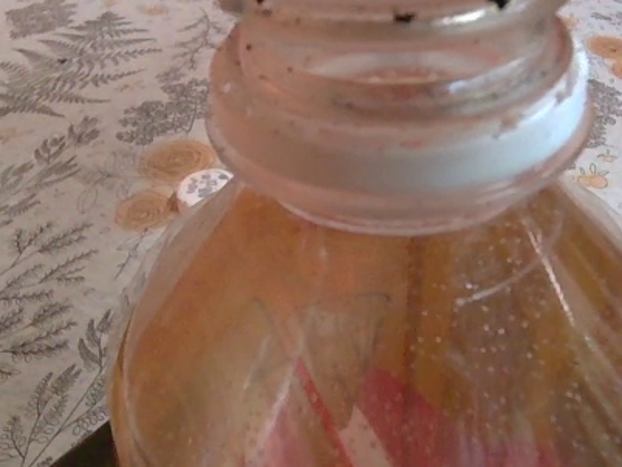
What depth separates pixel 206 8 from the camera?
19.11 inches

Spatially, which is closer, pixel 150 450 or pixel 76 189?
pixel 150 450

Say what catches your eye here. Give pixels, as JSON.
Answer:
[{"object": "clear amber plastic bottle", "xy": [398, 345]}]

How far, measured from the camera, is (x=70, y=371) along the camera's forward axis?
0.766 feet

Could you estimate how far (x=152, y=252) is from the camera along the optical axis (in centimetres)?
27.7

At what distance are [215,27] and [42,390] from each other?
1.025 ft

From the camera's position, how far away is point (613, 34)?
44.0 cm

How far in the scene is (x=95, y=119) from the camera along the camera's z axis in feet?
1.186

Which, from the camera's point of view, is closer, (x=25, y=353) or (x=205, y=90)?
(x=25, y=353)

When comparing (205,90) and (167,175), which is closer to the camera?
(167,175)

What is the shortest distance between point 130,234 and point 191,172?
0.051 metres

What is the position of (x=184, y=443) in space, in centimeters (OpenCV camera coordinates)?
(-1.3, 2.2, 6.8)

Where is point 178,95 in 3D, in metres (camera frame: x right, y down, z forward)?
(-0.082, -0.087, 0.381)

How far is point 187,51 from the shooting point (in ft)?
1.397

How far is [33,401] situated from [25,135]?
0.182 meters

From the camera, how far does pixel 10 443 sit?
21.4 centimetres

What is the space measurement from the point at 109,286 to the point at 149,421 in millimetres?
205

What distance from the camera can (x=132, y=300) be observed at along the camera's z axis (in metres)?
0.257
